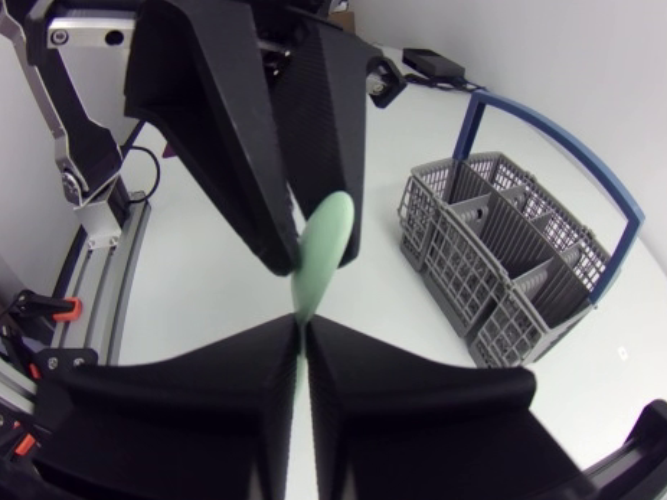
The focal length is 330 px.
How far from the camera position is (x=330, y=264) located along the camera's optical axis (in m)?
0.08

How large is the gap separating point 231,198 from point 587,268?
0.36 meters

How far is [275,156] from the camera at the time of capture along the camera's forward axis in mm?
72

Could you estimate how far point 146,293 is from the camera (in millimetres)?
361

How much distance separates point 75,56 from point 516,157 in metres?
2.26

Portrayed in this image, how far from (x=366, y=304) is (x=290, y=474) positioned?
198 mm

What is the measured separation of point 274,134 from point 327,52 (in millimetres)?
43

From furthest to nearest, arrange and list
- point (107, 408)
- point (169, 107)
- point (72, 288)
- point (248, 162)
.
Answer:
1. point (72, 288)
2. point (169, 107)
3. point (248, 162)
4. point (107, 408)

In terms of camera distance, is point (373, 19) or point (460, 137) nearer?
point (460, 137)

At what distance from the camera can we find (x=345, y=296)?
0.37 m

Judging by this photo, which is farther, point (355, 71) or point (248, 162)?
point (355, 71)

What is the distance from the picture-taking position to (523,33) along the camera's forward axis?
0.62m

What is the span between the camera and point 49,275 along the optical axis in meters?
1.26

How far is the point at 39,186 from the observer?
1.17m

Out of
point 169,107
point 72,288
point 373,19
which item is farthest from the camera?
point 373,19

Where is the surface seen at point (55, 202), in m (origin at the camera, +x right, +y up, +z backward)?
(-1.541, 0.248, -1.327)

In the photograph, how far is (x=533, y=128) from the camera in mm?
703

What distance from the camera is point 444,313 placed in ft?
1.15

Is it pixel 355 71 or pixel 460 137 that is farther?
pixel 460 137

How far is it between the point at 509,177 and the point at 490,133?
0.36 meters

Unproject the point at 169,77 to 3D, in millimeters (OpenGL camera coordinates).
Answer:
(-51, 54, -83)

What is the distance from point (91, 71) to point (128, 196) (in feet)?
6.47

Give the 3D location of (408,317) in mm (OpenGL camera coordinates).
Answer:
(83, -75, -350)
